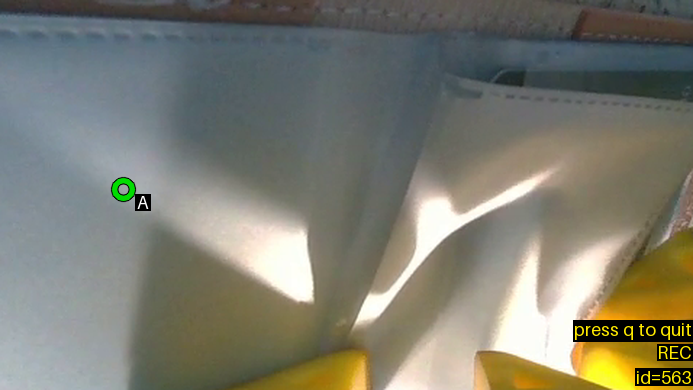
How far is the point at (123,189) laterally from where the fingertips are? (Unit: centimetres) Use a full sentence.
Taken left-right from the claw, the point at (123,189) is located 3.2 centimetres to the left.
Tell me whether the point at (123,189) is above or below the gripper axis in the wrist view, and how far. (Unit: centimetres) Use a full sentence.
To bring the jaws onto the point at (123,189) vertically in the wrist view, the gripper should travel 4.4 centimetres up.
